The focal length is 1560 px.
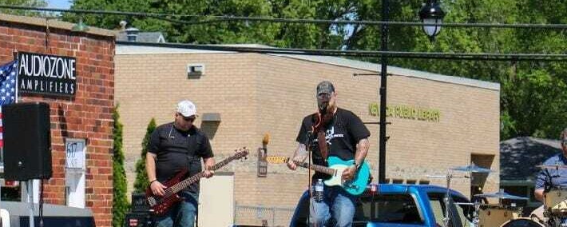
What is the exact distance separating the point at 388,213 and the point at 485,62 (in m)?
42.9

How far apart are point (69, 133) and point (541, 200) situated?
1028 cm

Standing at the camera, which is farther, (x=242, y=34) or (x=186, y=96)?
(x=242, y=34)

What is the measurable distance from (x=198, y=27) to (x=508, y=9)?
12096 millimetres

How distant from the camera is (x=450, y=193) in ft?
69.5

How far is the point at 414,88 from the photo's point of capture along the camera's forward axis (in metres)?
45.6

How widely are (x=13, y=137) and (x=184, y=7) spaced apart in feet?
152

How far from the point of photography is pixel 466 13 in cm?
5921

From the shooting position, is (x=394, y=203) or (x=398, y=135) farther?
(x=398, y=135)

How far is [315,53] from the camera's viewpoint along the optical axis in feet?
99.3

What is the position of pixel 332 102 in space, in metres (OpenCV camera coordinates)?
(0.43, -0.09, 13.57)

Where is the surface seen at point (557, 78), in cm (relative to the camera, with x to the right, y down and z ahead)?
(941, -119, 5383)

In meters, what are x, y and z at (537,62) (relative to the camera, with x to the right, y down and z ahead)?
(9.36, -1.87, 57.78)

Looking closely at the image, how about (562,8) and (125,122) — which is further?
(562,8)

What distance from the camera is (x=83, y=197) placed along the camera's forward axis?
77.3 ft

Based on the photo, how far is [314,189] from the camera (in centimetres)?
1345

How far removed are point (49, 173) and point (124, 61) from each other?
87.3 ft

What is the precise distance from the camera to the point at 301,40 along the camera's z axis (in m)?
61.2

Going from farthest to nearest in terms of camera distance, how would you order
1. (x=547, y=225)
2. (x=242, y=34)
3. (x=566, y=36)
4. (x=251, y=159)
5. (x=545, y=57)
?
(x=242, y=34) > (x=566, y=36) > (x=251, y=159) > (x=545, y=57) > (x=547, y=225)

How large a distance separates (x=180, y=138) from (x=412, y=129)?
31017 millimetres

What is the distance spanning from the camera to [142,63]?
41.1 m

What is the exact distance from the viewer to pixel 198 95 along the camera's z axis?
40.5m

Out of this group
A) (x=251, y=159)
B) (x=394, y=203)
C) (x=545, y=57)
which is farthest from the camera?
(x=251, y=159)
